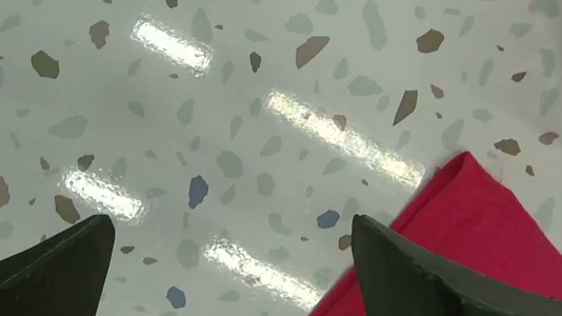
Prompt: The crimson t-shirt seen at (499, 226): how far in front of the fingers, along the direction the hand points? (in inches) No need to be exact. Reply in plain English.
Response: The forward offset of the crimson t-shirt seen at (499, 226) from the gripper's fingertips along the gripper's pointing direction is 3 inches.

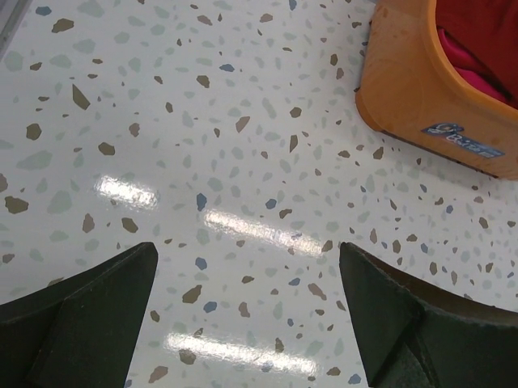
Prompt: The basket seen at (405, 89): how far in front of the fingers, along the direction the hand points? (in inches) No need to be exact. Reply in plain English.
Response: The forward offset of the basket seen at (405, 89) from the gripper's fingertips along the gripper's pointing direction is 10 inches.

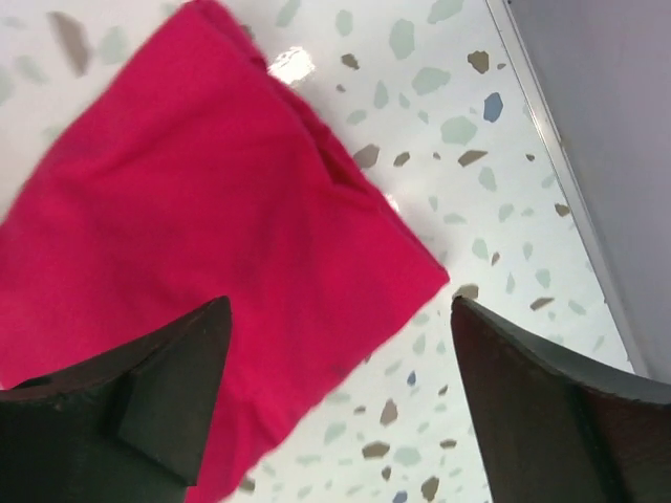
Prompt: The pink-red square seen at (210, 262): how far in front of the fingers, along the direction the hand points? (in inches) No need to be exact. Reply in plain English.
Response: The forward offset of the pink-red square seen at (210, 262) from the gripper's fingertips along the gripper's pointing direction is 2 inches.

